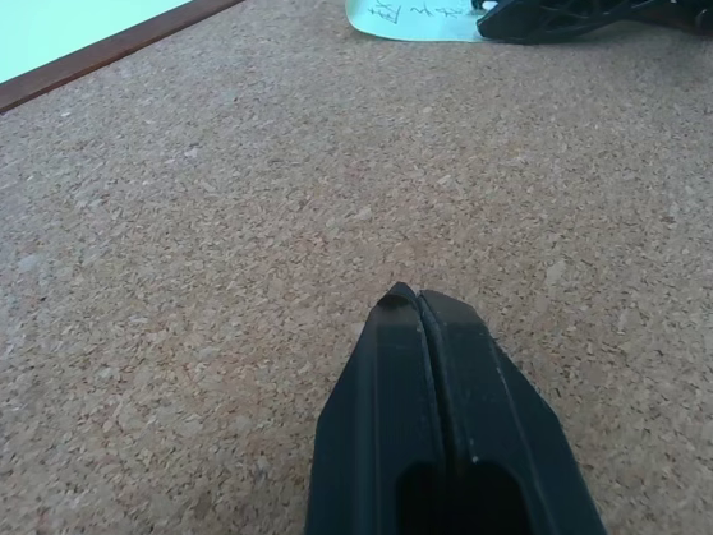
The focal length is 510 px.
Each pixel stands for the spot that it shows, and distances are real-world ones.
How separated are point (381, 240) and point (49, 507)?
0.084m

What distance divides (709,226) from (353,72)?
4.83 inches

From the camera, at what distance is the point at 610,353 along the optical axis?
0.098 meters

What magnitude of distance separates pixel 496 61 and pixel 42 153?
0.507ft

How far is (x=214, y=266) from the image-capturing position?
0.122 metres

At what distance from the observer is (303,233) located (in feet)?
0.416

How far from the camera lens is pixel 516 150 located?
143 millimetres

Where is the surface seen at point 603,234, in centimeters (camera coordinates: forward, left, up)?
(11.9, -6.0, 0.8)

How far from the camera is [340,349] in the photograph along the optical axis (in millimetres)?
104

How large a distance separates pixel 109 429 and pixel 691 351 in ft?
0.376

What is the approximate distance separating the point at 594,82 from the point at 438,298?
0.119 meters

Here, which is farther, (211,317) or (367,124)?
(367,124)

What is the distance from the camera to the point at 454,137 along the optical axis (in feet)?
0.490

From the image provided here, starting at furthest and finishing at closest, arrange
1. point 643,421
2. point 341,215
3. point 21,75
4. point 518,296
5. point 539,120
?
point 21,75
point 539,120
point 341,215
point 518,296
point 643,421

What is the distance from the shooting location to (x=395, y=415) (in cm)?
6.4

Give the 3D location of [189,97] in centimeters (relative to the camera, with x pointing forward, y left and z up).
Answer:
(17.5, 5.8, 5.9)

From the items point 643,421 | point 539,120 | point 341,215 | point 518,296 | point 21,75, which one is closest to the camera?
point 643,421

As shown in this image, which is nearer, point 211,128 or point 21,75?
point 211,128

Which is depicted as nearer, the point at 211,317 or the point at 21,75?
the point at 211,317

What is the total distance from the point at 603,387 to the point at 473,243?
4.4 centimetres

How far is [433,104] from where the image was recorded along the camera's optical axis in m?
0.162

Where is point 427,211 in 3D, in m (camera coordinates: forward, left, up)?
(0.129, -0.018, 0.014)

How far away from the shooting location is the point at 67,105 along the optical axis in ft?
0.586
